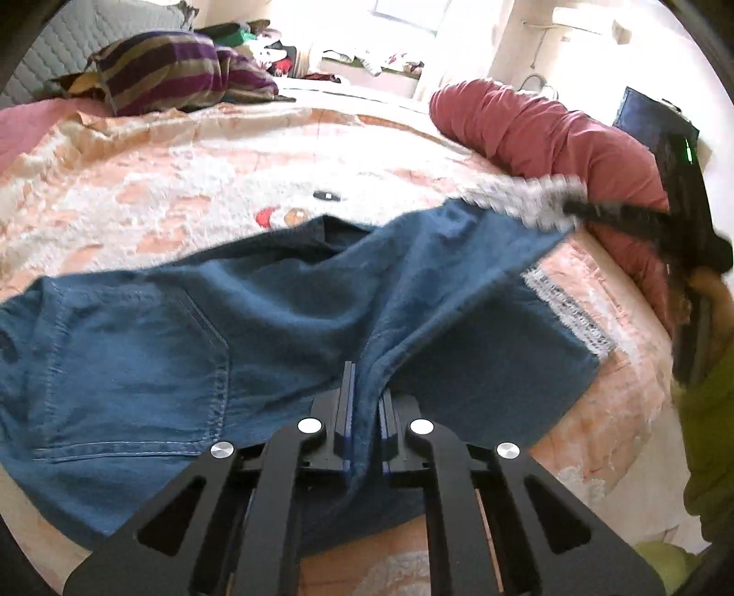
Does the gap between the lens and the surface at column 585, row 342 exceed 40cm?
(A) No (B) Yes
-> A
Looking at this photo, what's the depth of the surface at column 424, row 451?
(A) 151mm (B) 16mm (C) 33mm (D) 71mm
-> D
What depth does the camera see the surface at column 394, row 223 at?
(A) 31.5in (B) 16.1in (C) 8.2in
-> C
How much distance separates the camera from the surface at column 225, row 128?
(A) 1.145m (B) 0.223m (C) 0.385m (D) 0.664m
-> C
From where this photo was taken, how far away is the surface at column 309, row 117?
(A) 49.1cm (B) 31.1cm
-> A
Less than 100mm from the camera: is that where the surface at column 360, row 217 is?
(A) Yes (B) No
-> B
